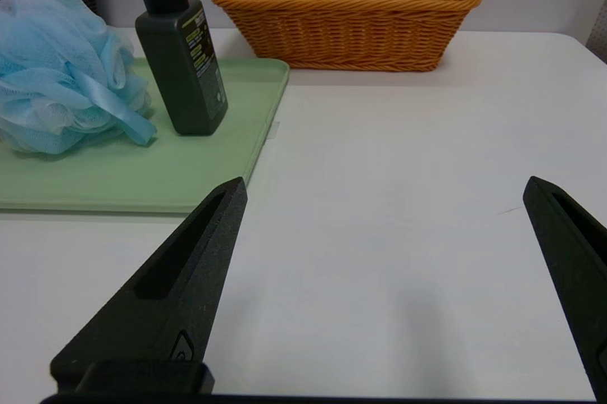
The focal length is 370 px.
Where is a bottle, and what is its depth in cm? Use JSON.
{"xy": [171, 27], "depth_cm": 27.1}
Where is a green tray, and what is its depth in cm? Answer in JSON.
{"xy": [118, 175], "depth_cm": 29.6}
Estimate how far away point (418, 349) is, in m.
0.192
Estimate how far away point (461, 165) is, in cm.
31.2
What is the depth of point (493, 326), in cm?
20.1
